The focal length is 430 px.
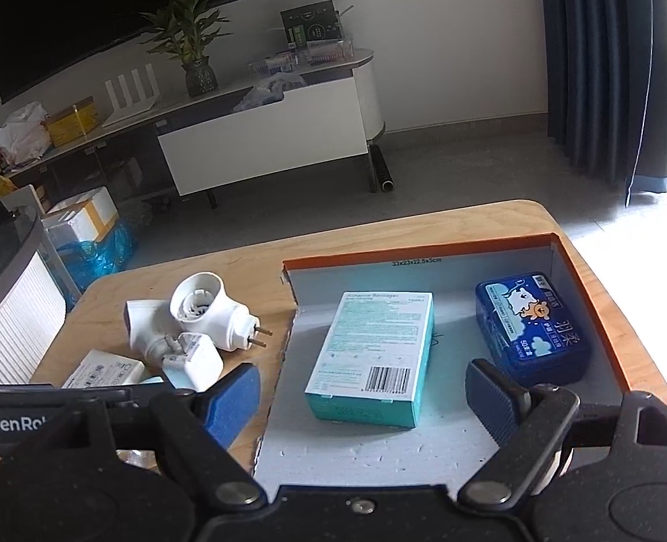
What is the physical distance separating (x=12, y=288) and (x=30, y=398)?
63.5 centimetres

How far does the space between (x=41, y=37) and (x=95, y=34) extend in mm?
268

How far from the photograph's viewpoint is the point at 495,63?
1.343 meters

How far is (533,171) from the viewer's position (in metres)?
1.242

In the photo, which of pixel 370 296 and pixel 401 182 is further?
pixel 401 182

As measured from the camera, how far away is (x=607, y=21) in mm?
819

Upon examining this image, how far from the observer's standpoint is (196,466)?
6.4 centimetres

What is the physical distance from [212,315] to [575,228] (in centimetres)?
97.5

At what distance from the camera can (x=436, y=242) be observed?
16.12 inches

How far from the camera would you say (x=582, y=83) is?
3.354 ft

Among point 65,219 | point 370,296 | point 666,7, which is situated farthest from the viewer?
point 65,219

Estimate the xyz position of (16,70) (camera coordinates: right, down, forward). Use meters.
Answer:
(-1.303, -0.797, 1.251)

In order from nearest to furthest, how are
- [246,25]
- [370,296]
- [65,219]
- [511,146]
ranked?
[370,296], [65,219], [246,25], [511,146]

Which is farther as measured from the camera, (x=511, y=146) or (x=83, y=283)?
(x=511, y=146)

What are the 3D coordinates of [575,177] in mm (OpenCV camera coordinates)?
(746, -292, 1163)

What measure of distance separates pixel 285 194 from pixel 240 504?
1.430 meters

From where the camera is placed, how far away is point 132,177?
52.91 inches

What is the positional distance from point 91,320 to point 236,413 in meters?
0.408

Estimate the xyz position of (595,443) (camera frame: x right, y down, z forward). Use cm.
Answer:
(5.5, 3.7, 7.4)

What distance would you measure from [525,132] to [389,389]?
155.1cm

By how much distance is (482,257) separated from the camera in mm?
313

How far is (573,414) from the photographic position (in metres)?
0.075
